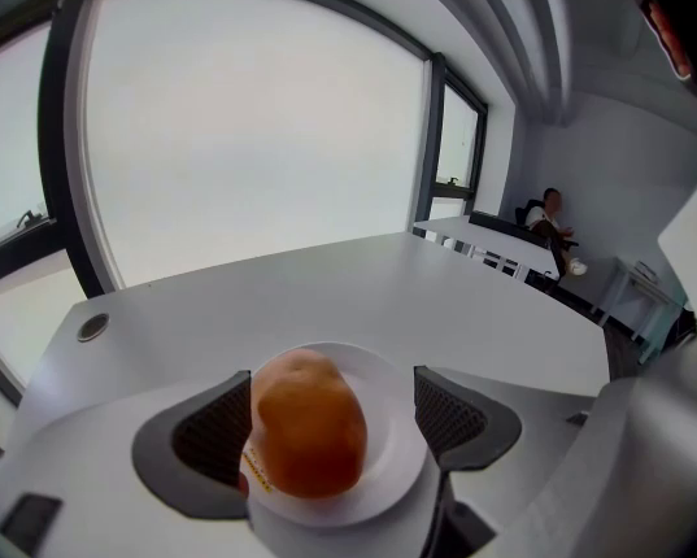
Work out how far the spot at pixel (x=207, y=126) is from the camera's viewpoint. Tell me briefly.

Somewhere near 17.1 inches.

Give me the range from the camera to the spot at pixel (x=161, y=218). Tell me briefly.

Around 18.4 inches.

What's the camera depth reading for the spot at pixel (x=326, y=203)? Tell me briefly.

33.4 inches, roughly.

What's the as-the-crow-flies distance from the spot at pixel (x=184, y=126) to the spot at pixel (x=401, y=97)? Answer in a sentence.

It's about 40.6 inches.

